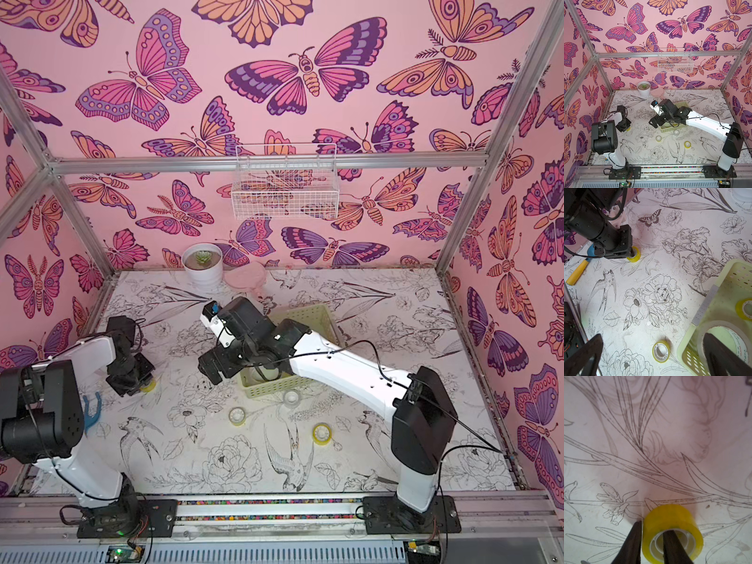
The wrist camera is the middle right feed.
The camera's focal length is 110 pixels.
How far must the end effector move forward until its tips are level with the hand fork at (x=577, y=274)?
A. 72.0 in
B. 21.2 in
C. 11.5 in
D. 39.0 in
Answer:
C
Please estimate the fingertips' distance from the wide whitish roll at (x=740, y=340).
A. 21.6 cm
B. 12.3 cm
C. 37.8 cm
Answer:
A
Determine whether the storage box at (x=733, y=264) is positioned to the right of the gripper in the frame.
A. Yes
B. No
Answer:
A
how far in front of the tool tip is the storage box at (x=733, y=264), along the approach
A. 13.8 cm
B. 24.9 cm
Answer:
A
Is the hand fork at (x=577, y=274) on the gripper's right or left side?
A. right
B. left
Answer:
B
